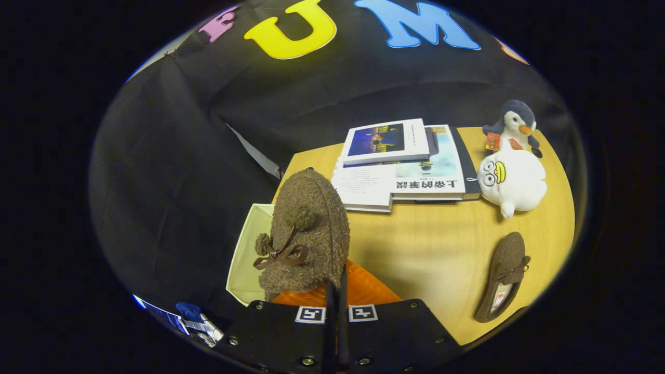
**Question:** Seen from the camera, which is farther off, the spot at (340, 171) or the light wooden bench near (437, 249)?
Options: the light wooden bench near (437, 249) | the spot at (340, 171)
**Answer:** the spot at (340, 171)

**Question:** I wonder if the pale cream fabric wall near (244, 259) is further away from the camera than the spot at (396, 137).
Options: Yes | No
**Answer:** No

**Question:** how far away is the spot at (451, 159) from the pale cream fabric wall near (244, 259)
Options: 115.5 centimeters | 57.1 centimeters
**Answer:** 57.1 centimeters

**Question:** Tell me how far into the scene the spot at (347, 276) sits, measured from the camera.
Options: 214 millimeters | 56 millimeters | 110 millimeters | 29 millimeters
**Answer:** 110 millimeters

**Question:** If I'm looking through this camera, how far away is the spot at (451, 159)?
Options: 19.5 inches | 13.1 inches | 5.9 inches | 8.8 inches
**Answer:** 13.1 inches

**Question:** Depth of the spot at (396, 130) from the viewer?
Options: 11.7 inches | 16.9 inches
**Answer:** 16.9 inches

